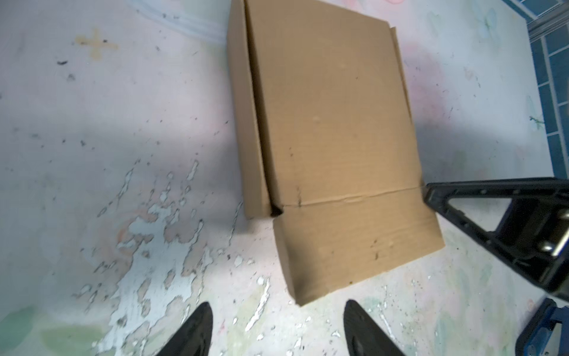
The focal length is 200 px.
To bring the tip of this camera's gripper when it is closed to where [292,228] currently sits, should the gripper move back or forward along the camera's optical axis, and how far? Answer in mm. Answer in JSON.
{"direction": "forward", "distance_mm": 25}

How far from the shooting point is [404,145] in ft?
0.56

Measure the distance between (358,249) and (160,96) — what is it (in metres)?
0.18

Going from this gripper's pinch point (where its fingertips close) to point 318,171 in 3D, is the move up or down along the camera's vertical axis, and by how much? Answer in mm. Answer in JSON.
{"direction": "up", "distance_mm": 65}

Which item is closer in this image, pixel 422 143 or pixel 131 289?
pixel 131 289

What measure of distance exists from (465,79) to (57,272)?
0.57 metres

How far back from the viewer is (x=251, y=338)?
0.16 meters

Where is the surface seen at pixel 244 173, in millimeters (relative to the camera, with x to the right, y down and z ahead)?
(-27, -15, 164)

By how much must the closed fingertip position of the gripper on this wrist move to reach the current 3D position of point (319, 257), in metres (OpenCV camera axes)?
(0.026, -0.015, 0.027)

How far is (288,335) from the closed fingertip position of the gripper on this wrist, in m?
0.10

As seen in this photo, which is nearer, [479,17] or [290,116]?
[290,116]

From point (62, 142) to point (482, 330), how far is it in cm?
51.0

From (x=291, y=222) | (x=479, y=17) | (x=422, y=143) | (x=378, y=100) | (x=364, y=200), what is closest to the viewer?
(x=291, y=222)

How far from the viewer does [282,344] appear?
0.17 meters

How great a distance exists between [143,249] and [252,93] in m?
0.13

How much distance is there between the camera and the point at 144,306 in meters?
0.14

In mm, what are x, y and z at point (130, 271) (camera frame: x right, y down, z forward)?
(-101, 49, 138)

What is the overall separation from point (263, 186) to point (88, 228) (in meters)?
0.12

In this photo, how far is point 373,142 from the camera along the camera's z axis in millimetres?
158

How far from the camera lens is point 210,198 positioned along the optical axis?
164 mm

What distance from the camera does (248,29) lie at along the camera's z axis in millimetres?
137

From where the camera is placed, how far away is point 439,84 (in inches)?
12.42

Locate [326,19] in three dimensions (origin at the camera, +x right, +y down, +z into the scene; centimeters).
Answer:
(4.0, -13.2, 16.1)

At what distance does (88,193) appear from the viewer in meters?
0.14

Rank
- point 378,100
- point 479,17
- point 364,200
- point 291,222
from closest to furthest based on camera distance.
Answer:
1. point 291,222
2. point 364,200
3. point 378,100
4. point 479,17

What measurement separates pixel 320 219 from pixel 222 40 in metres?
0.18

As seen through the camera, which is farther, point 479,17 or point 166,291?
point 479,17
